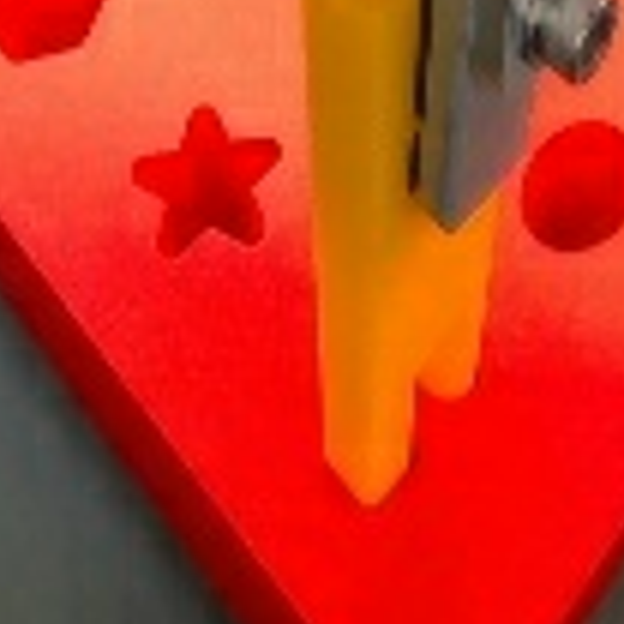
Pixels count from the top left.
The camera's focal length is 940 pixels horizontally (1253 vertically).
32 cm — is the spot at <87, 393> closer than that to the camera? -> Yes
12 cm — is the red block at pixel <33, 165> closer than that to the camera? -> No
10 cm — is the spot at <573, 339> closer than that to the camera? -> No
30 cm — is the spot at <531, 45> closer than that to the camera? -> Yes
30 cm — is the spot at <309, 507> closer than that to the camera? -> Yes
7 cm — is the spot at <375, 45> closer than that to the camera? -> No
